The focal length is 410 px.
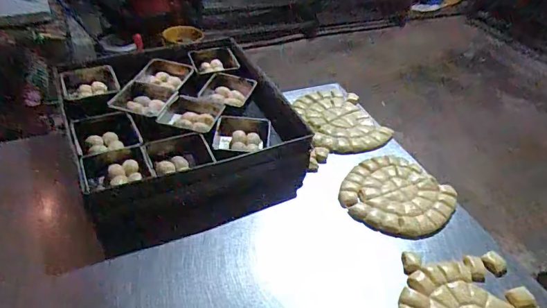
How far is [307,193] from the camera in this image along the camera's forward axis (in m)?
0.841

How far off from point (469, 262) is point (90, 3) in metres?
2.493

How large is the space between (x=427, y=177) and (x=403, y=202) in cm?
10.5

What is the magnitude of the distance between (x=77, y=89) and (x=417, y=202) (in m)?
0.795

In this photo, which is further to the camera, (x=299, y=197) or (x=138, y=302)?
(x=299, y=197)

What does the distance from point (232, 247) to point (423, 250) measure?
13.87 inches

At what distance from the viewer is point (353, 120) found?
1046 millimetres

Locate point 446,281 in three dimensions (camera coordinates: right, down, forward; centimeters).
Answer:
(29.6, 21.8, 69.9)

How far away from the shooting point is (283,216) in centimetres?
80.3

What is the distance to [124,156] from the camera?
79.1cm

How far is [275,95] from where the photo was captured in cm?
102.3

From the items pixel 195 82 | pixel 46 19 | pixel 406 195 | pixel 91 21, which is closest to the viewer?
pixel 406 195

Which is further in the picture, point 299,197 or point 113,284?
point 299,197

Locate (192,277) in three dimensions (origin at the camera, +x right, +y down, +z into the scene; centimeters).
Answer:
(-13.4, 20.4, 68.2)

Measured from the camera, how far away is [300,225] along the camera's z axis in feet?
2.604

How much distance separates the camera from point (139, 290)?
0.660m

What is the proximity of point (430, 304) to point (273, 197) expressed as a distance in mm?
338

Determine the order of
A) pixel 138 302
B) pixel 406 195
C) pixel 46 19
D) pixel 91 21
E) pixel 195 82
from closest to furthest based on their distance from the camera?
pixel 138 302 → pixel 406 195 → pixel 195 82 → pixel 46 19 → pixel 91 21

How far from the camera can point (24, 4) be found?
1.647m

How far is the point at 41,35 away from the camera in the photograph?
1570 mm

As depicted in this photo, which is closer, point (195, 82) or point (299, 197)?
point (299, 197)

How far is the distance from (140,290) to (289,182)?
13.20 inches

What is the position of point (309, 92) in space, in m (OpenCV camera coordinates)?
(0.100, -0.169, 1.129)
